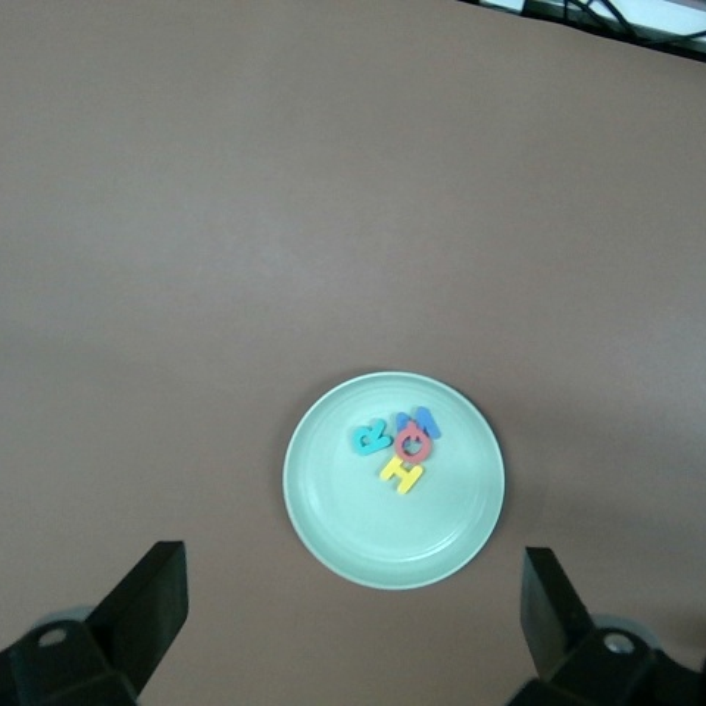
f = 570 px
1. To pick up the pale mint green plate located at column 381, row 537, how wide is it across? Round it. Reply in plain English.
20 centimeters or so.
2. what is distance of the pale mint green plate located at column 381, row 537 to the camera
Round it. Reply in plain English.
The camera is 54 centimeters from the pale mint green plate located at column 381, row 537.
